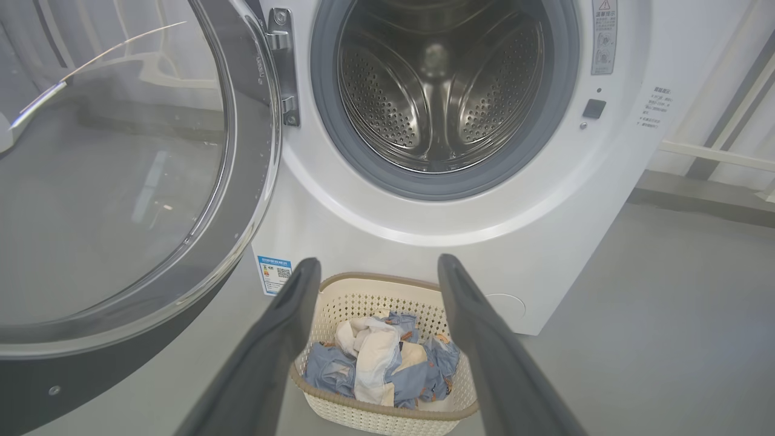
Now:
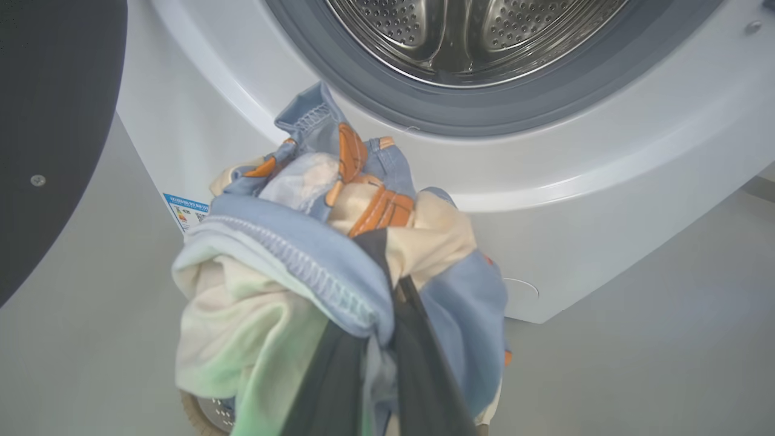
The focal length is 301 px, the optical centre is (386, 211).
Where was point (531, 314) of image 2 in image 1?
[524, 331]
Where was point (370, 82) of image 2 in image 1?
[387, 176]
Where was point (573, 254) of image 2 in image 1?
[534, 271]
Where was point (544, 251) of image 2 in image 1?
[514, 271]
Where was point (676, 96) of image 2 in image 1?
[555, 165]
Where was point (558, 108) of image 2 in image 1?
[493, 178]
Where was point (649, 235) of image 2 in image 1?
[577, 249]
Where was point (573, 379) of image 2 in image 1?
[567, 382]
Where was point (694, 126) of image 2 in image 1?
[571, 179]
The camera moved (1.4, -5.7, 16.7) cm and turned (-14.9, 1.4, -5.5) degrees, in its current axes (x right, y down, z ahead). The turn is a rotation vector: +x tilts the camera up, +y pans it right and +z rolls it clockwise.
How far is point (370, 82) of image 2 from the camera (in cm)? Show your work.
In image 1: (387, 176)
Lens distortion: small
Without the rotation = (387, 176) rotated by (14.9, -1.4, 5.5) degrees = (387, 92)
Parallax in x = 387 − 370 = 17 px
Pixels from centre = 387 − 386 = 1 px
Depth = (focal length × move right − pixels from centre × move ahead) / parallax = (301 × 1.4 − 1 × 16.7) / 17 = (421.4 − 16.7) / 17 = 404.7 / 17 = 23.8 cm
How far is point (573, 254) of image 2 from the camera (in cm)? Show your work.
In image 1: (534, 271)
Lens distortion: small
Without the rotation = (534, 271) rotated by (14.9, -1.4, 5.5) degrees = (519, 205)
Parallax in x = 519 − 573 = -54 px
Pixels from centre = 519 − 386 = 133 px
Depth = (focal length × move right − pixels from centre × move ahead) / parallax = (301 × 1.4 − 133 × 16.7) / (-54) = (421.4 − 2221.1) / (-54) = -1799.7 / (-54) = 33.3 cm
